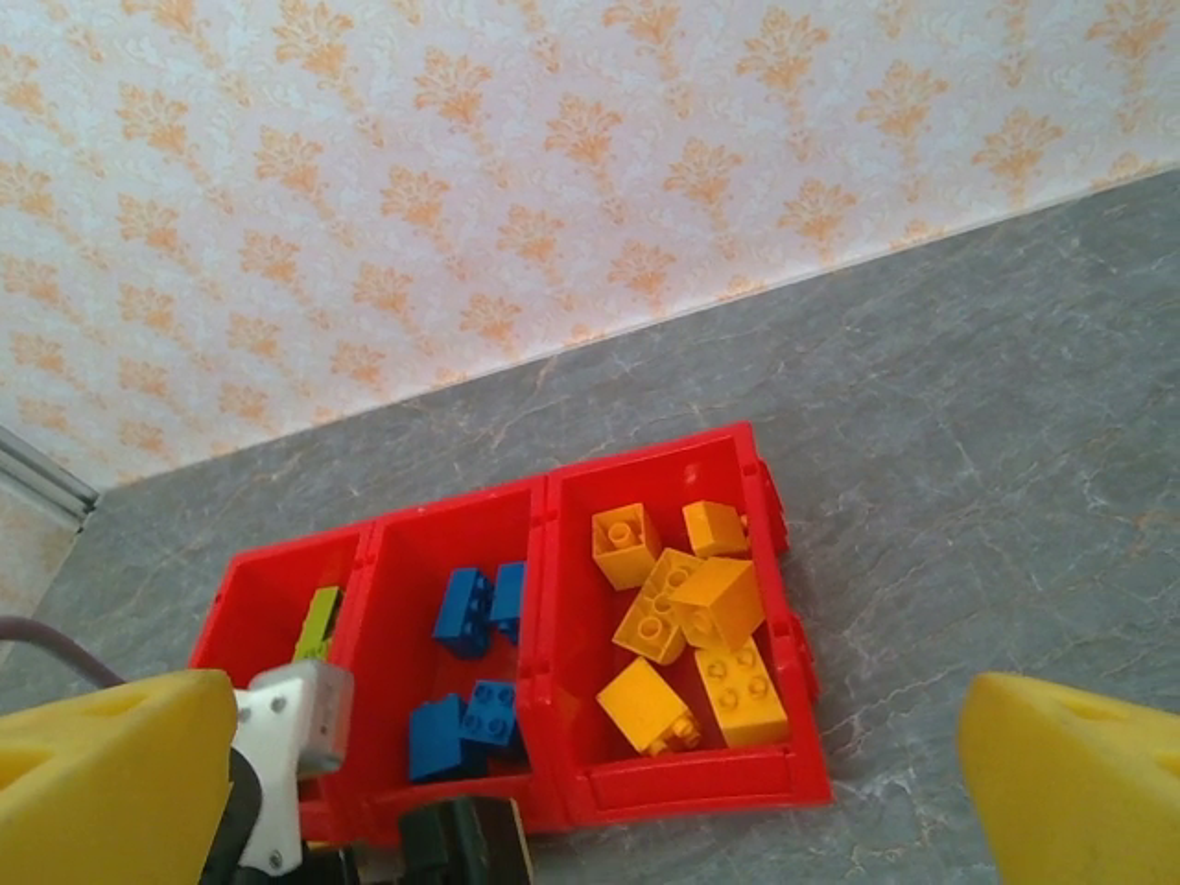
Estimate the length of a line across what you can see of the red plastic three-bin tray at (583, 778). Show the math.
Real size ≈ 18.6 cm
Opposite edges: (468, 495), (535, 831)
Size in the image = √((535 − 468)² + (831 − 495)²) = 343 px
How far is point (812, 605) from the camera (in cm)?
39.2
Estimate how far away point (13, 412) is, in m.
0.745
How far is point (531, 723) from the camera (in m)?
0.331
